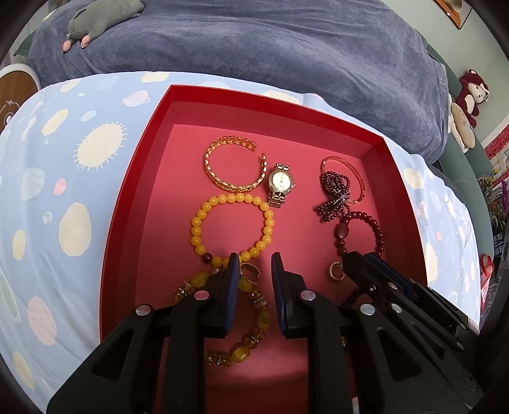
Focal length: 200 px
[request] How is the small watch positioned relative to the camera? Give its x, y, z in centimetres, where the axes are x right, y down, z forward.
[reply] 2.3, -2.0, 16.2
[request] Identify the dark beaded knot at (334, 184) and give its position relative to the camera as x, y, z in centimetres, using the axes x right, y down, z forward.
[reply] 8.0, -2.2, 18.3
